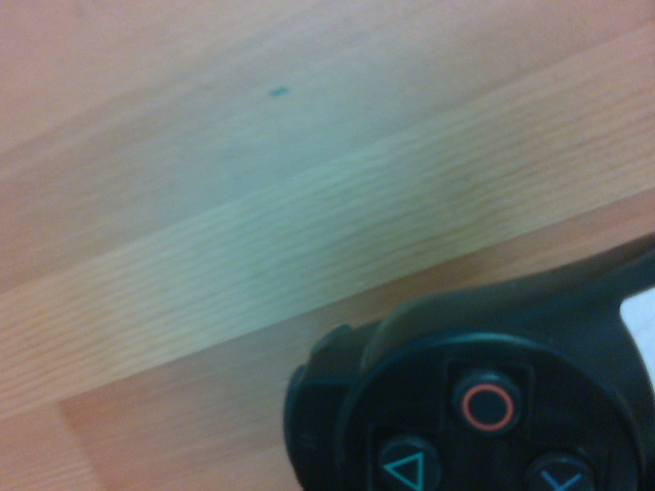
Prompt: Find the depth of the spot at x=631, y=83. In millimetres, please.
Response: 187

Prompt: Which would the camera see as farther away: the spot at x=572, y=40 or the spot at x=93, y=349?
Response: spot at x=93, y=349

Prompt: I'd like the distance from the camera to the spot at x=298, y=161. In millimetres, please.
Response: 202

